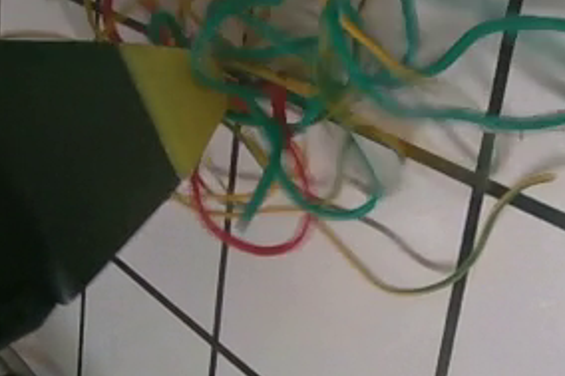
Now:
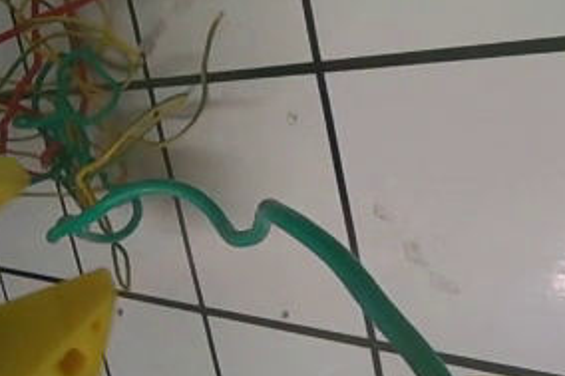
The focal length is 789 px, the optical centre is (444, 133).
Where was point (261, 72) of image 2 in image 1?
out of view
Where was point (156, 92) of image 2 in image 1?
[487, 201]
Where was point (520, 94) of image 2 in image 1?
out of view
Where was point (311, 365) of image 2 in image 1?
out of view
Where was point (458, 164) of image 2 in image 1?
out of view
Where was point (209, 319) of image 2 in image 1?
out of view
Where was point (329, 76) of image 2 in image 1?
out of view
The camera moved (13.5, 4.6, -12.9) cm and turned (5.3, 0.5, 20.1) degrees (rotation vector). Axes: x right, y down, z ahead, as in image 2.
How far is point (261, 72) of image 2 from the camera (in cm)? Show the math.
Match in image 1: out of view, so can't triangulate
Depth ≈ 27.8 cm
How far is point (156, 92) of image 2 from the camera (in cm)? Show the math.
Match in image 1: (487, 201)
Lens distortion: small
Corrected for the turn = (487, 201) rotated by (-5.3, -0.5, -20.1) degrees = (514, 256)
Parallax in x = 514 - 156 = 358 px
Pixels from centre = 514 - 444 = 70 px
Depth = (focal length × move right - pixels from centre × move ahead) / parallax = (789 × 13.5 - 70 × (-12.9)) / 358 = (10651.5 - (-903)) / 358 = 11554.5 / 358 = 32.3 cm
